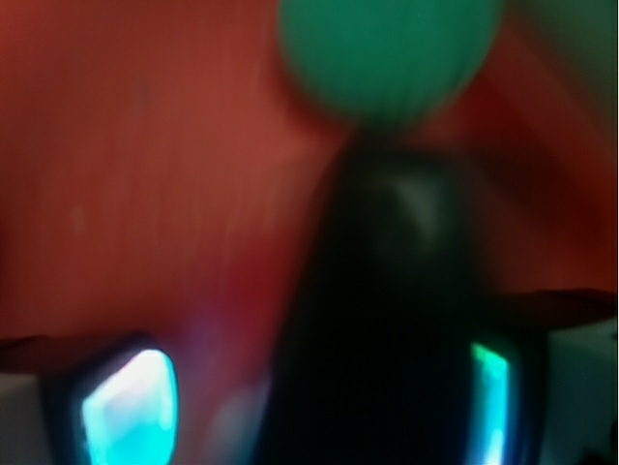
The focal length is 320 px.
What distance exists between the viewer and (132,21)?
0.250 ft

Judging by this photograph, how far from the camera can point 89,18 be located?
0.075m

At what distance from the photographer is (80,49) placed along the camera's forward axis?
0.075 meters

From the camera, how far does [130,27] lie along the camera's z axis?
76 millimetres

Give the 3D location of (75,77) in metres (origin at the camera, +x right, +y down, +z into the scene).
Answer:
(-0.054, -0.039, 0.074)

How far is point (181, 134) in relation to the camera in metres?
0.077

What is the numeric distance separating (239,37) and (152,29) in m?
0.022

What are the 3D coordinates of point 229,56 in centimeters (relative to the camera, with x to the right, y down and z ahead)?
(-1.6, -4.5, 7.8)

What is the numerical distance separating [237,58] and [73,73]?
41 mm

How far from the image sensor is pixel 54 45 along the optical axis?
0.245 feet

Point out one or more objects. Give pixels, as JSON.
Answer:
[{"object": "black box", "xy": [386, 319]}, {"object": "green ball", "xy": [386, 48]}]

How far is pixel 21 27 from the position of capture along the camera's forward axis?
0.245 ft

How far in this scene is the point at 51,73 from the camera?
0.074 metres
